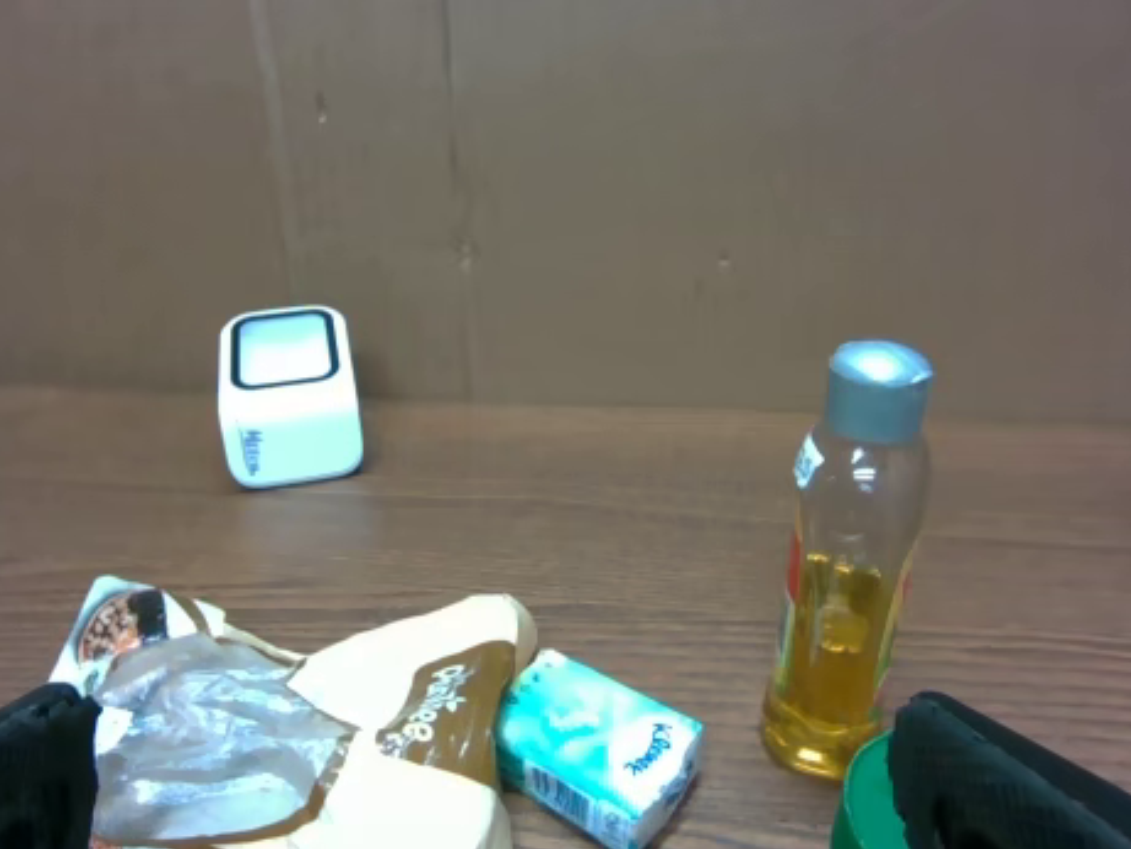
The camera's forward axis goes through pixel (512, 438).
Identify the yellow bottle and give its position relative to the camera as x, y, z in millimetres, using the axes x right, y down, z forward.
(114, 10, 261)
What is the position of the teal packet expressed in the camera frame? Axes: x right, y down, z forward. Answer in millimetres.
(32, 115, 293)
